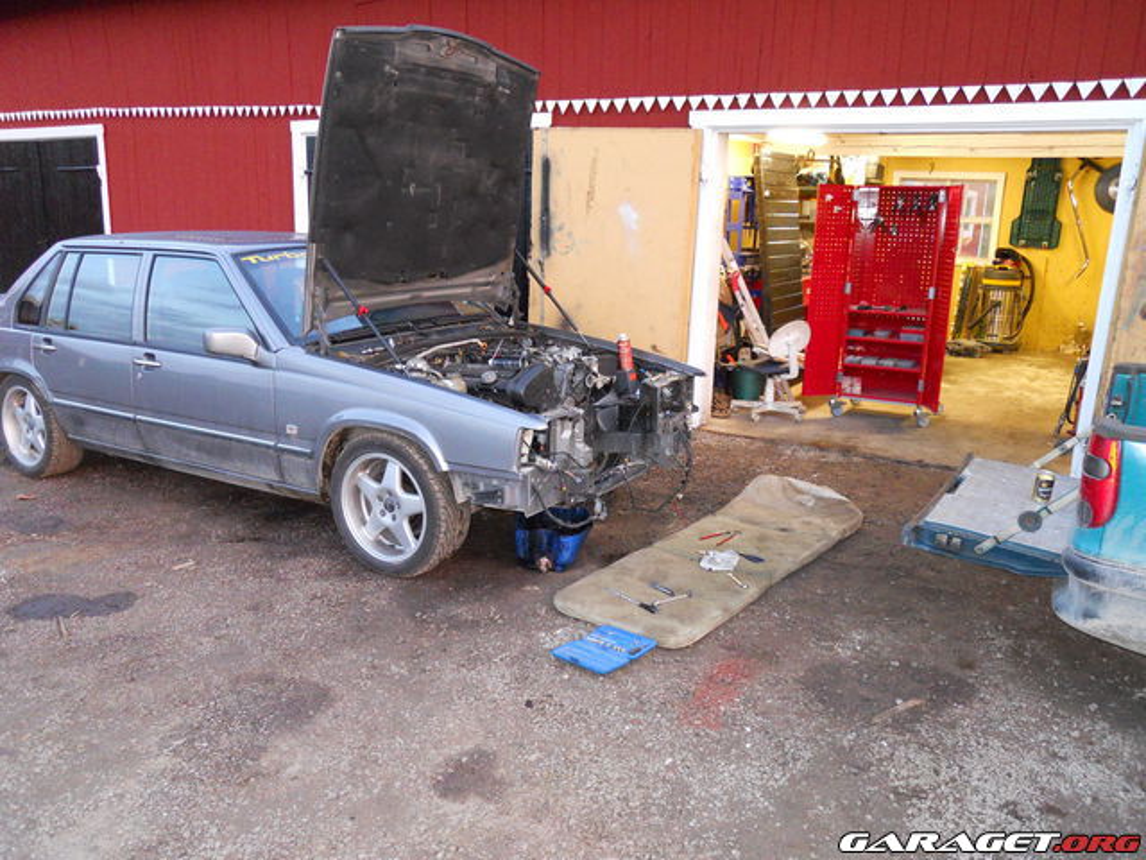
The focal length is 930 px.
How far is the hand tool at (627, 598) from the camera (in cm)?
373.4
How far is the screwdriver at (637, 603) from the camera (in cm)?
373.4
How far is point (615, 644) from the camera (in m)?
3.486
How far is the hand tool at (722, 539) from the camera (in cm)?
447.1
